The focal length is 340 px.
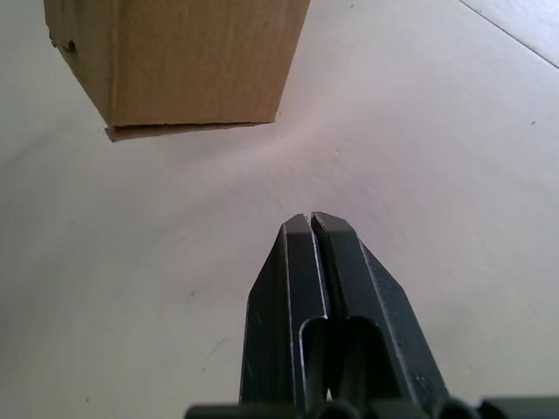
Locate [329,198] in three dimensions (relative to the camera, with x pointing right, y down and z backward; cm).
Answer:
(2.5, -0.5, -17.5)

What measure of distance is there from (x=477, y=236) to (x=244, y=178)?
0.387 ft

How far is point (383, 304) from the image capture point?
63mm

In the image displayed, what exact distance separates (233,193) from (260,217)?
0.062ft

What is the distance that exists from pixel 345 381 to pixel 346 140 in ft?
0.483

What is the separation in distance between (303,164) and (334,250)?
11.7cm

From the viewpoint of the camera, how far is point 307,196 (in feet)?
0.575

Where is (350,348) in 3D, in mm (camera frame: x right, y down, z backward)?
(13, 25, -61)

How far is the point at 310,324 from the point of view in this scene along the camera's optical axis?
0.059 m

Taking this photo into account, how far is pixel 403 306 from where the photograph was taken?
0.064 meters

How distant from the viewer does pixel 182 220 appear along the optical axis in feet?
0.547

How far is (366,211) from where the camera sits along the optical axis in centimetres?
16.9

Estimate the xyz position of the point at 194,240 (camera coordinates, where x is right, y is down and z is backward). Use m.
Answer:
(-0.041, 0.016, -0.163)

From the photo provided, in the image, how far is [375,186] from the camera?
6.94 inches

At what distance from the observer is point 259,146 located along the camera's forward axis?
0.188 metres

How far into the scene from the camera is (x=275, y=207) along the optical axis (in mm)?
173
